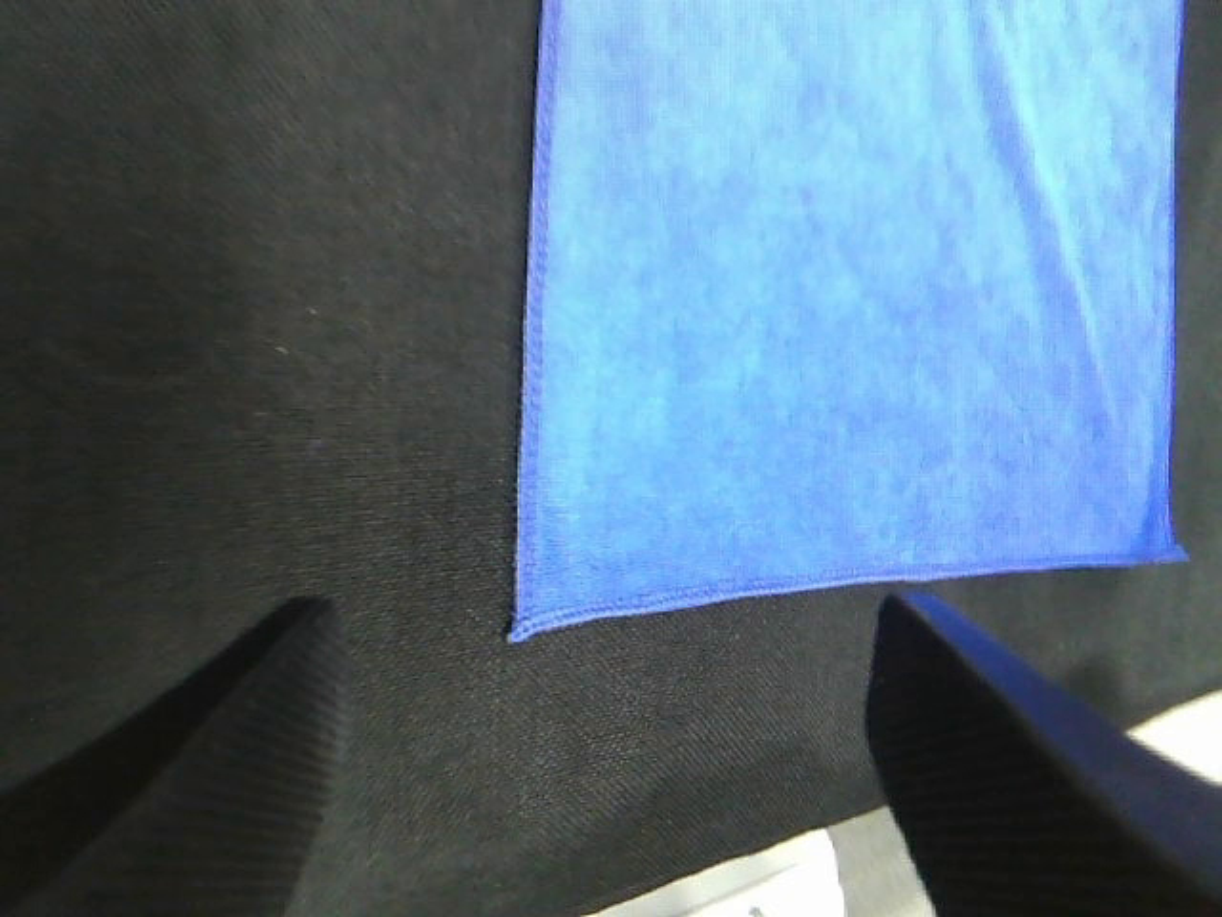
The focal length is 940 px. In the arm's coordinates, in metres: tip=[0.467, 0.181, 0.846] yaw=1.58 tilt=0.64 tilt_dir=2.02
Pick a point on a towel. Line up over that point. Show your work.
Towel: at (850, 300)
Where the gripper would land: (310, 503)
Offset right in the picture ≈ 0.190 m
Offset up in the picture ≈ 0.050 m
Picture right, in the arm's axes = (cos(yaw), sin(yaw)) = (cos(1.58), sin(1.58)) = (-0.009, 1.000)
Picture up, in the arm's axes = (-sin(yaw), cos(yaw)) = (-1.000, -0.009)
Move = offset right × picture right + offset up × picture up = 0.190 × (-0.009, 1.000) + 0.050 × (-1.000, -0.009) = (-0.052, 0.190) m
New position = tip + move = (0.467, 0.181) + (-0.052, 0.190) = (0.415, 0.371) m
Distance to move = √((-0.052)² + 0.190²) = 0.197 m
Lined up before the move (within 0.02 m)? 0.197 ≥ 0.02, so no
